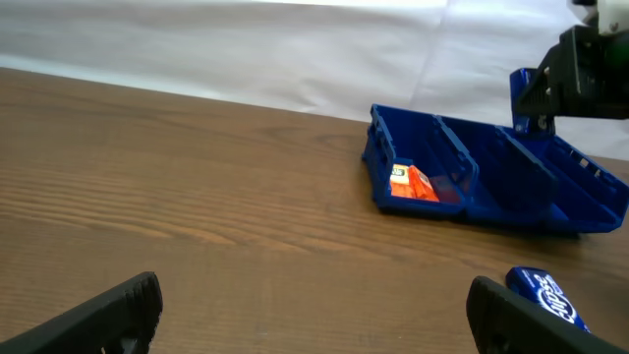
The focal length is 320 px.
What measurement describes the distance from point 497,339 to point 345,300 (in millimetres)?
216

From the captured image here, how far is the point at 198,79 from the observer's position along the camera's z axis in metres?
0.572

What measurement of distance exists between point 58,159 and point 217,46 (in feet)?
0.975

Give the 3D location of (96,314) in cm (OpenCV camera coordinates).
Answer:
(-4.9, 3.2, 7.3)

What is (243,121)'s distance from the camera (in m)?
0.536

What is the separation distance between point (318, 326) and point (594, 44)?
330 mm

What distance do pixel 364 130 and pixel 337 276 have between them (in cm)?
34.6

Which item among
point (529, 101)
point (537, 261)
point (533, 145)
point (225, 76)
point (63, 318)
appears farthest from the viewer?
point (225, 76)

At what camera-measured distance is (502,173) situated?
0.445m

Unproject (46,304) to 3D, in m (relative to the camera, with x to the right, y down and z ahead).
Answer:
(-0.195, 0.095, 0.236)

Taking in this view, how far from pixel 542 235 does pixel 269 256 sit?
35.3 cm

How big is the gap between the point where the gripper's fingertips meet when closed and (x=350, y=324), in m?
0.192

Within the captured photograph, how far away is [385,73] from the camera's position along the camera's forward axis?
56.1cm

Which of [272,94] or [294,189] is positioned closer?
[294,189]

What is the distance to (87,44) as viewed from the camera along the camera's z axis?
0.541 m

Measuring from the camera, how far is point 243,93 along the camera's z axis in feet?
1.924

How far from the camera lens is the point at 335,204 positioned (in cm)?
39.3

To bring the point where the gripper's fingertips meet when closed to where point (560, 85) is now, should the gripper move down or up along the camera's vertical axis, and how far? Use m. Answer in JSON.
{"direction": "up", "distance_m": 0.120}

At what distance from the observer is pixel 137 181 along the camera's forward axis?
367 mm

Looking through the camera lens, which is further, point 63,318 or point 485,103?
point 485,103

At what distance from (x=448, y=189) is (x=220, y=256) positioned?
0.901 ft

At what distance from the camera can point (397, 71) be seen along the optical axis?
0.558m

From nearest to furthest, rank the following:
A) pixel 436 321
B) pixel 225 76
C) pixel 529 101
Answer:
1. pixel 436 321
2. pixel 529 101
3. pixel 225 76

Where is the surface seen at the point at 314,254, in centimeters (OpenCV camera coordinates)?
(0.6, 7.7, 32.0)

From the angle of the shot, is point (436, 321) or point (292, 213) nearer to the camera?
point (436, 321)

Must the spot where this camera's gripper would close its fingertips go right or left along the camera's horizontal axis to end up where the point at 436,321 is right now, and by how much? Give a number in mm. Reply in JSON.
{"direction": "right", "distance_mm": 114}

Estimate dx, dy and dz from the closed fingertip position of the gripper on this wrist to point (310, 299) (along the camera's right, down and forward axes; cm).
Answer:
(0.2, 7.0, 18.1)
